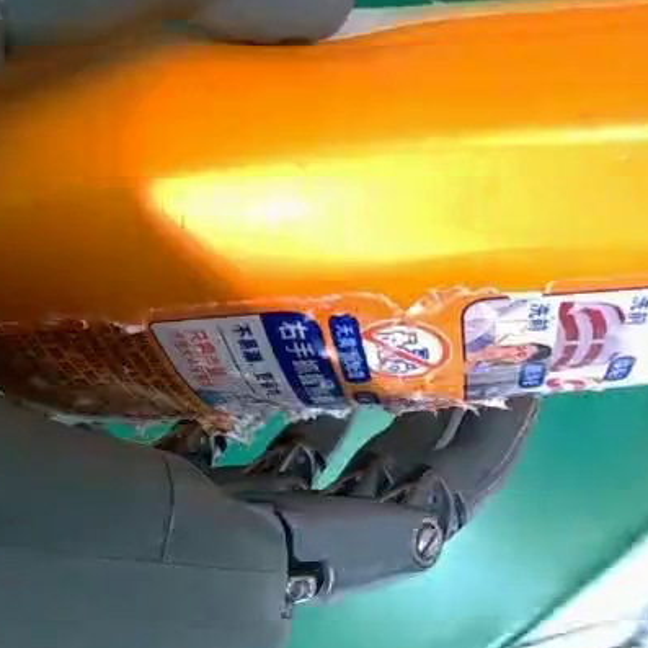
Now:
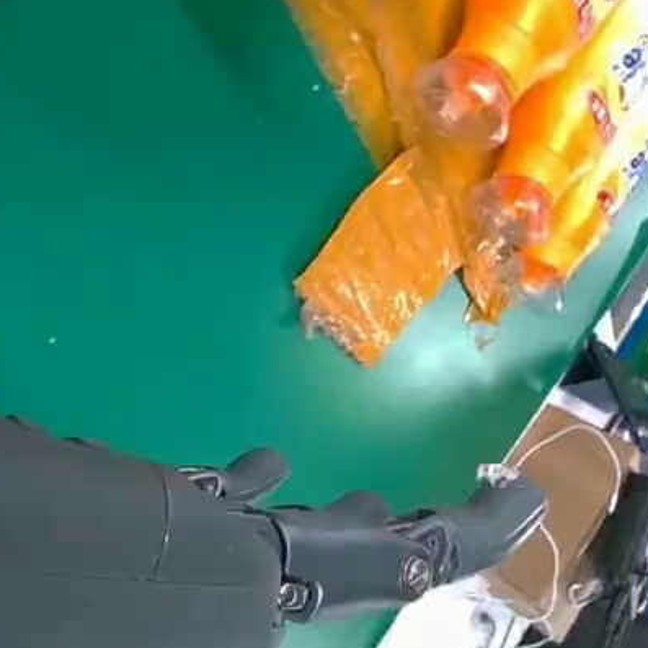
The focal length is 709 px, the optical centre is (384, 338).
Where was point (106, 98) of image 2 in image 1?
out of view
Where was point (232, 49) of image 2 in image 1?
out of view
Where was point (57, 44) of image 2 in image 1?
out of view
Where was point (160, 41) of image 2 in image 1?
out of view
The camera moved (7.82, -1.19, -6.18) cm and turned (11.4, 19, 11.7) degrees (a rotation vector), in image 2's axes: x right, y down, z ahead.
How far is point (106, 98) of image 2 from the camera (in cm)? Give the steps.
In image 1: out of view, so can't triangulate
Depth by eye ≈ 29.8 cm
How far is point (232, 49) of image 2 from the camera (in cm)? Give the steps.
In image 1: out of view, so can't triangulate
Depth by eye ≈ 33.4 cm
